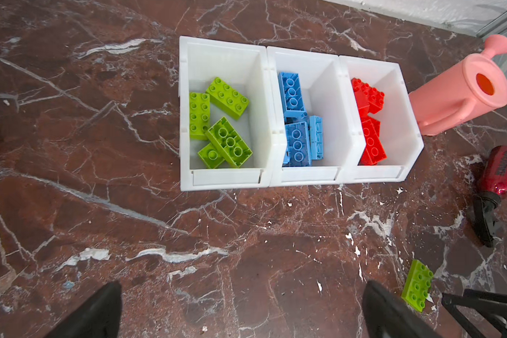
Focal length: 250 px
Is the lime green brick near (210, 156) located up or down from the lime green lego near (227, 98), as seen in the picture?
Answer: down
would moving the gripper left put more distance between it and the lime green lego near (227, 98)? Answer yes or no.
Answer: no
which direction should the gripper slide sideways so it gets closer to the lime green brick near (210, 156)?
Answer: left
